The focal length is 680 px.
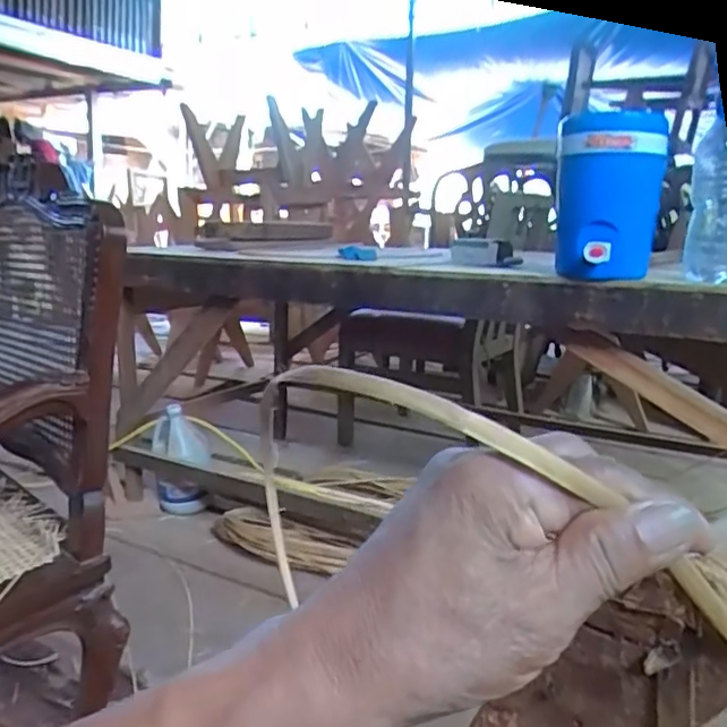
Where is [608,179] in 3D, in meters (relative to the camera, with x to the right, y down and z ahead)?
(0.417, -0.313, 1.157)

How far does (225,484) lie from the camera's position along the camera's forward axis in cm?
191.1

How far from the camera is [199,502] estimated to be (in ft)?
6.394

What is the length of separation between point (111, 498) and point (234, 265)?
90.0cm

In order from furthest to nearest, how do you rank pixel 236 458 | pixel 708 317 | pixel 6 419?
1. pixel 236 458
2. pixel 708 317
3. pixel 6 419

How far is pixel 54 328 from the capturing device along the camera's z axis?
3.490ft

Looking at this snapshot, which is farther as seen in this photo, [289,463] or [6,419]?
[289,463]

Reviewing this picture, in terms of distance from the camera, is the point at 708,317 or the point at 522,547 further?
the point at 708,317

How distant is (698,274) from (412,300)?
0.540 metres

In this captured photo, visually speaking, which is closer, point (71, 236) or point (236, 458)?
point (71, 236)

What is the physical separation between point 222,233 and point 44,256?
1084mm

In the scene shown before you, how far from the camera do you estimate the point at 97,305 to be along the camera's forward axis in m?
0.873

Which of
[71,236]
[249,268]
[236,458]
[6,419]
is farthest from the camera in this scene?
[236,458]

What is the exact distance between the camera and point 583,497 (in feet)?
0.654

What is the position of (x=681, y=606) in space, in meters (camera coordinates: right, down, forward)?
(0.095, 0.073, 0.204)

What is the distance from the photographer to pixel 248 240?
1.978 metres

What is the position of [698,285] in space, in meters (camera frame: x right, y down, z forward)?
(0.538, -0.125, 1.095)

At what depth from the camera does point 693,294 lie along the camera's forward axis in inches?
42.84

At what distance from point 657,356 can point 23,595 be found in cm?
102.3

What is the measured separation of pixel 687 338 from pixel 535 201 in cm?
120.5

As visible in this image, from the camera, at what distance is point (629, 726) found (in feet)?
0.716

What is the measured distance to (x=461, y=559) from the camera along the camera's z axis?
0.187m

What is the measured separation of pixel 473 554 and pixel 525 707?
0.315 feet
